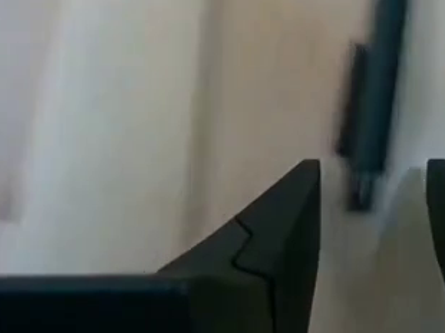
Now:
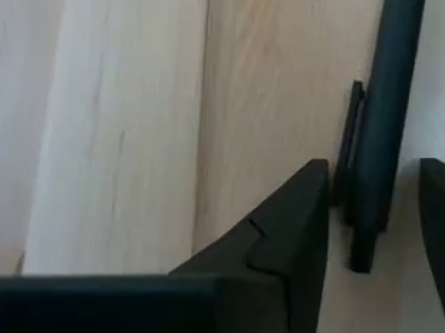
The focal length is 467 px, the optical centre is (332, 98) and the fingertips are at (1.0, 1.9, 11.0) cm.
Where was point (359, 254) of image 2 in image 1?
[356, 194]
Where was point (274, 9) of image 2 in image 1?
out of view
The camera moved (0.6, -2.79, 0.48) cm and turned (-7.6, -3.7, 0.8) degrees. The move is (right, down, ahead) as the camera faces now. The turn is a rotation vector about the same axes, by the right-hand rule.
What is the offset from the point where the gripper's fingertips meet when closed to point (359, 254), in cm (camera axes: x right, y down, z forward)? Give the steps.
Match in image 1: (356, 194)
Lens distortion: small
Without the rotation = (356, 194) rotated by (7.6, 3.7, -0.8) degrees = (387, 131)
Parallax in y = 131 − 254 = -123 px
Pixels from centre = 131 − 98 = 33 px
Depth = (focal length × move down − pixels from centre × move ahead) ÷ parallax = (467 × (-2.79) − 33 × 0.48) ÷ (-123) = (-1302.93 − 15.84) ÷ (-123) = -1318.77 ÷ (-123) = 10.7 cm
Right of the camera = (x − centre x) × depth ÷ focal length = (359 − 332) × 10.7 ÷ 467 = 0.6 cm
Down from the camera = (y − centre y) × depth ÷ focal length = (254 − 98) × 10.7 ÷ 467 = 3.6 cm
Offset = (right, down, depth) − fingertips = (0.6, 3.6, 10.7) − (1.0, 1.9, 11.0) = (-0.4, 1.7, -0.3) cm
Would closing now pinch that exact spot? maybe
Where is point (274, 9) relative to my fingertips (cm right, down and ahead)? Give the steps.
Match in image 1: out of view, so can't triangulate
Estimated depth ≈ 11.4 cm
Right of the camera = (x − centre x) × depth ÷ focal length = (274 − 332) × 11.4 ÷ 467 = -1.4 cm
Down from the camera = (y − centre y) × depth ÷ focal length = (9 − 98) × 11.4 ÷ 467 = -2.2 cm
Offset = (right, down, depth) − fingertips = (-1.4, -2.2, 11.4) − (1.0, 1.9, 11.0) = (-2.4, -4.1, 0.4) cm
Would closing now pinch that exact spot? no
